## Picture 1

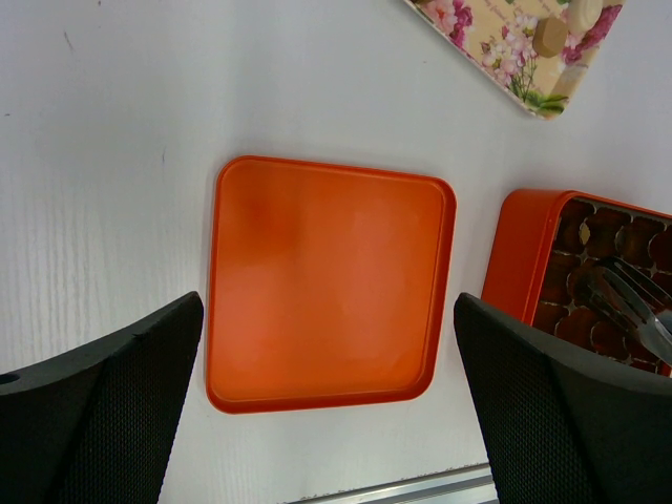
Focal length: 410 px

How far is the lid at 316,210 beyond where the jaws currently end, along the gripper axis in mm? 136 mm
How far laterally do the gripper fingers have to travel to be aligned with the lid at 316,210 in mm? 10 mm to the left
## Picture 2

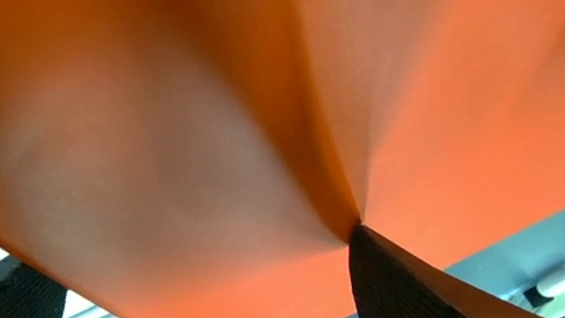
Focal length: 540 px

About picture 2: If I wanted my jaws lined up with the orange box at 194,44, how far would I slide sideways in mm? 1 mm to the left
